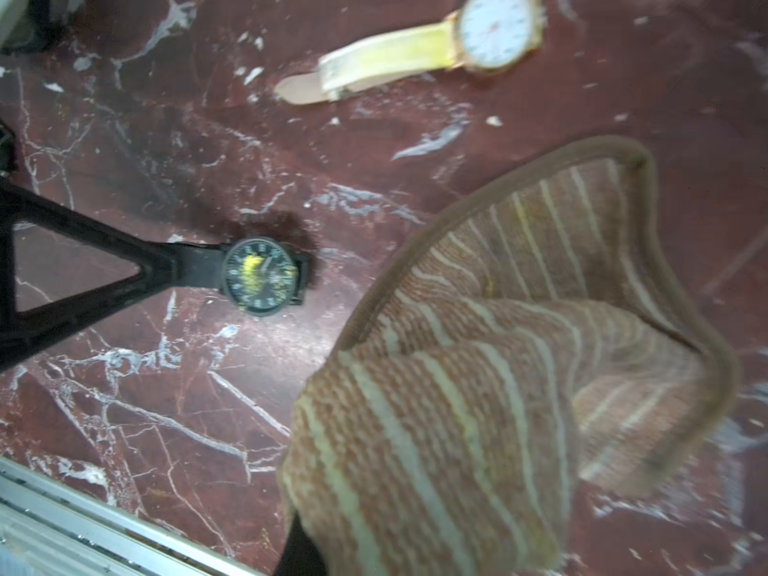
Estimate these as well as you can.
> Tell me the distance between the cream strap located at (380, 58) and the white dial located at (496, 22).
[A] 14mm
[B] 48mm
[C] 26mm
B
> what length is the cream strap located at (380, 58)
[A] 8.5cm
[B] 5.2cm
A
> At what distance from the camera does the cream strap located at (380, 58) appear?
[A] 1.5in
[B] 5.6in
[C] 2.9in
B
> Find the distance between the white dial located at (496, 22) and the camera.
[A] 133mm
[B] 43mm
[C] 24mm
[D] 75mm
A
